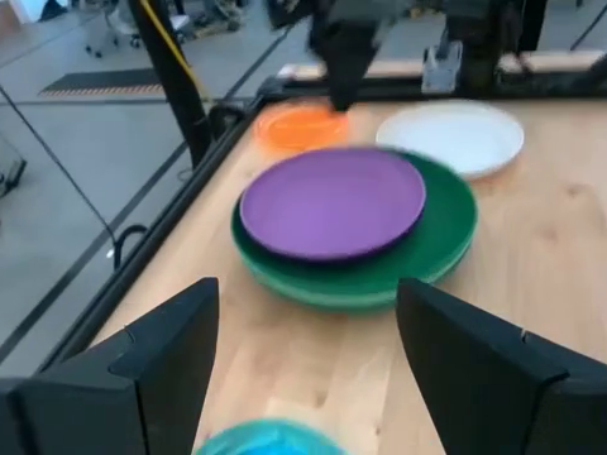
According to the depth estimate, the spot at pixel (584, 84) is 0.61 m from the camera.
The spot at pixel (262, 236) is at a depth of 0.40 m.
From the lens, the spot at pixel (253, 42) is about 3.80 m away.
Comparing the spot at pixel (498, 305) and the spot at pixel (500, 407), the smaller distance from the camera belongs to the spot at pixel (500, 407).
